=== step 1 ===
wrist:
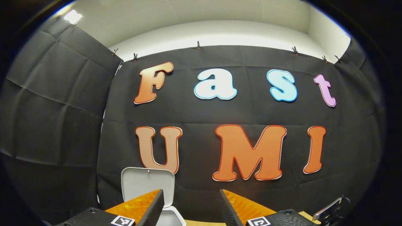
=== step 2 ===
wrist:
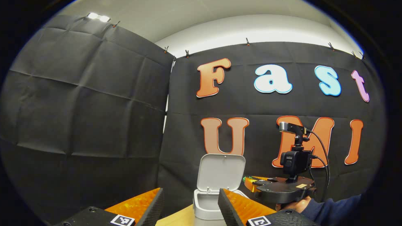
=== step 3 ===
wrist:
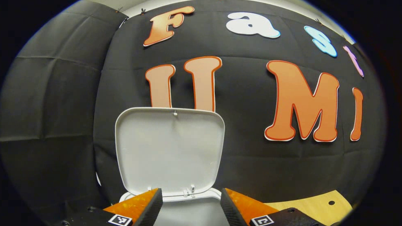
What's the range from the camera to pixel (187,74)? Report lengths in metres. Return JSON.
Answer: {"answer_m": 0.525}
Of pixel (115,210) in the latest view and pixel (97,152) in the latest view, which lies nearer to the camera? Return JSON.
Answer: {"answer": "pixel (115,210) in the latest view"}
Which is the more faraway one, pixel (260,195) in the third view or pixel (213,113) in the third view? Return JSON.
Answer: {"answer": "pixel (260,195) in the third view"}
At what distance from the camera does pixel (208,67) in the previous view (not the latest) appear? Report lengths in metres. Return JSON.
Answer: {"answer_m": 1.152}
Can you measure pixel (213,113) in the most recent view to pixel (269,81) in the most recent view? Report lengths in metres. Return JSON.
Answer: {"answer_m": 0.319}
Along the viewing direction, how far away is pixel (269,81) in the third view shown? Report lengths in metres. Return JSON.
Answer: {"answer_m": 0.428}
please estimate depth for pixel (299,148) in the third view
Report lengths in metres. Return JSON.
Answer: {"answer_m": 0.384}
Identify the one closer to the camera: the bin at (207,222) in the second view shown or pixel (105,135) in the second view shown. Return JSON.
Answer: {"answer": "bin at (207,222) in the second view shown"}
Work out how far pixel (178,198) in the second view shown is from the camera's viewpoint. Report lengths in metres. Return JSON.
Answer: {"answer_m": 0.846}
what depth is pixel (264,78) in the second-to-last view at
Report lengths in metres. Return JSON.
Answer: {"answer_m": 0.840}
